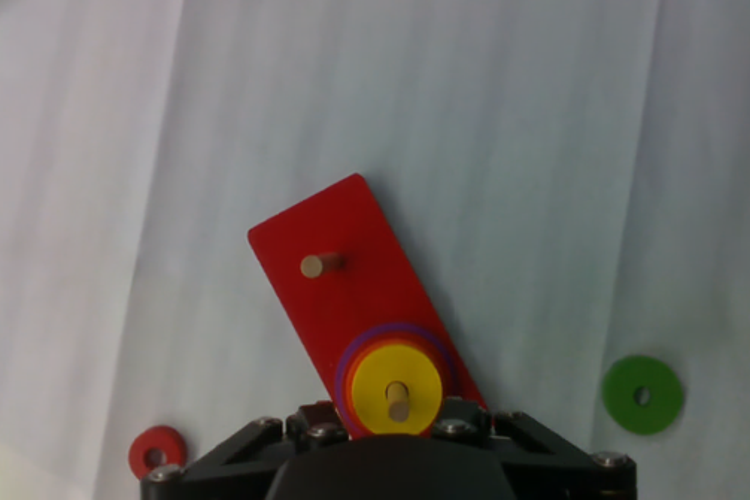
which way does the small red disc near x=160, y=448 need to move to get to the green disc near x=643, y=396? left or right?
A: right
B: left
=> A
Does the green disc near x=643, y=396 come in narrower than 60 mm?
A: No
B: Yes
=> B
